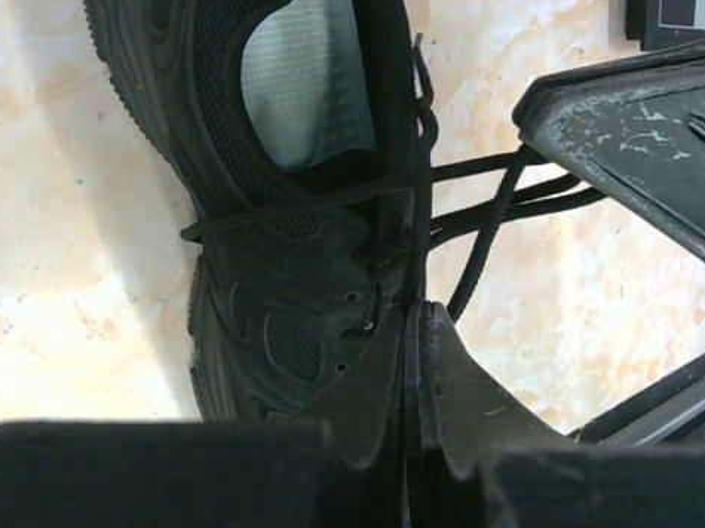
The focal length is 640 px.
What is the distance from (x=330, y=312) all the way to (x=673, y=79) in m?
0.121

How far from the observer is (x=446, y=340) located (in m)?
0.116

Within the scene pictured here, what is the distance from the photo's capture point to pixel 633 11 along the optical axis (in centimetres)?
36.8

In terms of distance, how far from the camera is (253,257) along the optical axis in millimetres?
199

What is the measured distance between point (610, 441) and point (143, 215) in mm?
361

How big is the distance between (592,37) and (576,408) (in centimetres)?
24.2

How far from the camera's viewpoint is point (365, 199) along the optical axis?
193 millimetres

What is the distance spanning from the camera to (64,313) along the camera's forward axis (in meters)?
0.258

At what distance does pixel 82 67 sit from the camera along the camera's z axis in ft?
0.792

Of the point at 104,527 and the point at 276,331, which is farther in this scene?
the point at 276,331

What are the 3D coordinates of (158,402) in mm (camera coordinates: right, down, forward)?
(-81, 58, 283)

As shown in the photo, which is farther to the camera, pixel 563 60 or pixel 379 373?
pixel 563 60

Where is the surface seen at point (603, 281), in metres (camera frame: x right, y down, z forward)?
(0.167, 0.011, 0.413)

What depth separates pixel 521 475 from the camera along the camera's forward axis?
0.106 ft

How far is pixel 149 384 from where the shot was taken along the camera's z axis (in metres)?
0.280

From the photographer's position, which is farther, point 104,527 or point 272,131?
point 272,131

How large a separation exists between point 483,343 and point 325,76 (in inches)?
7.77
